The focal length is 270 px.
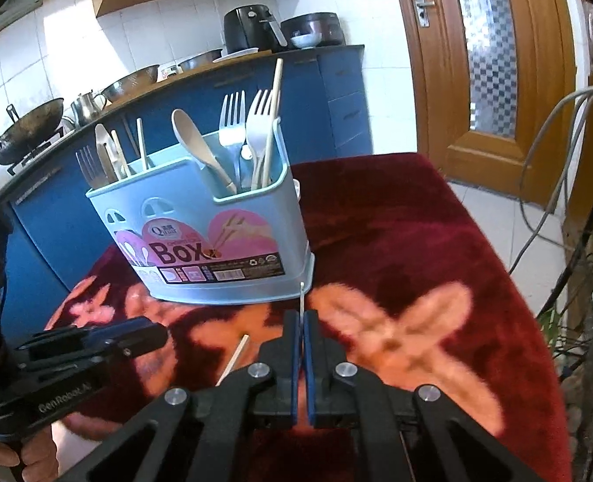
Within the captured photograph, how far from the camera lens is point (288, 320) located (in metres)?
0.113

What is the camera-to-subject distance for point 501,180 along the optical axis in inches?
43.45

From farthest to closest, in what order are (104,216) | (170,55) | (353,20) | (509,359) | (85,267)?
(353,20), (170,55), (85,267), (104,216), (509,359)

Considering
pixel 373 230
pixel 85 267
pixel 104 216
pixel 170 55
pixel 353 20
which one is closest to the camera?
pixel 104 216

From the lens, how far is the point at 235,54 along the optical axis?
2.476 ft

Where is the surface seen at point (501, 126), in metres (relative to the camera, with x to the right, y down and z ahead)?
(1.022, -0.584, 0.965)

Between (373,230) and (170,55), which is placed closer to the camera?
(373,230)

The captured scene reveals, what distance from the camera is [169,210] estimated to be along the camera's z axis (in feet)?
0.615

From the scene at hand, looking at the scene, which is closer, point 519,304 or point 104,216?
point 519,304

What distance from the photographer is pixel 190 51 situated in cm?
102.2

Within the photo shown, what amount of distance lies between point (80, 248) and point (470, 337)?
80.9 cm

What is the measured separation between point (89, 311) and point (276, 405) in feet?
1.115

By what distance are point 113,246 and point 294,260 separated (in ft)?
1.269

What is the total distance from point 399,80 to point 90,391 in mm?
1593

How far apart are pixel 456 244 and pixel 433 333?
112 mm

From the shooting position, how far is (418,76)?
1094 mm

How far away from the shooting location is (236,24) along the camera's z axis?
0.894 m

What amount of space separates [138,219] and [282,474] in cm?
21.4

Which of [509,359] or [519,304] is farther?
[519,304]

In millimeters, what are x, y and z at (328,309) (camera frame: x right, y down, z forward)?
(27, 56, 215)

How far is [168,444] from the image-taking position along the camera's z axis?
4.6cm

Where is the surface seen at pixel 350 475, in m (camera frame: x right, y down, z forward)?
(0.030, 0.128, 0.104)

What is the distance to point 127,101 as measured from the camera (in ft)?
1.719
